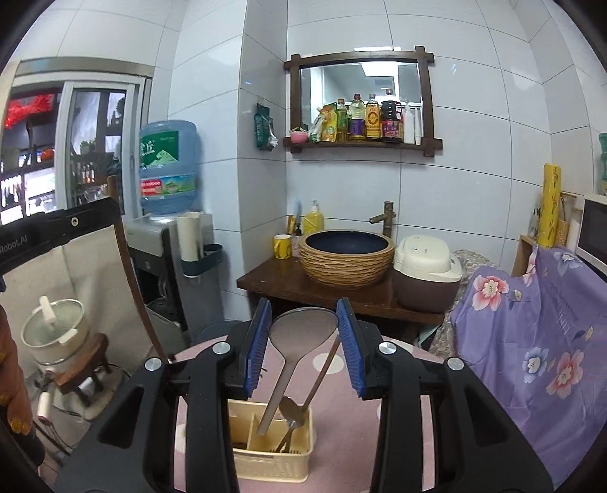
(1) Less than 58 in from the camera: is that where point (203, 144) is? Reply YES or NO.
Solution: YES
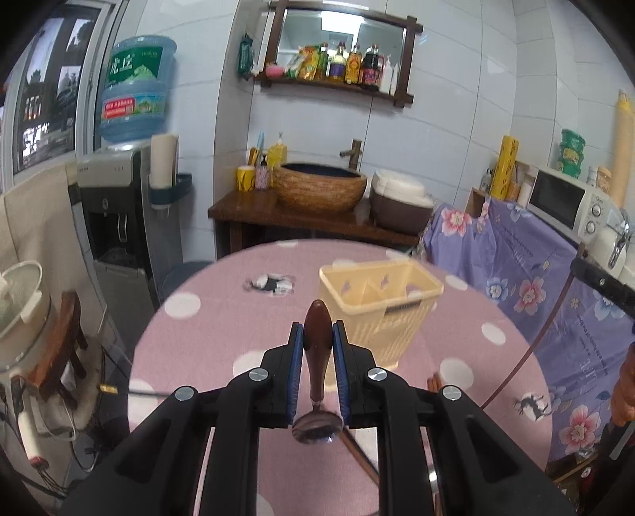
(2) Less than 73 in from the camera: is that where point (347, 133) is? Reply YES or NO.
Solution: YES
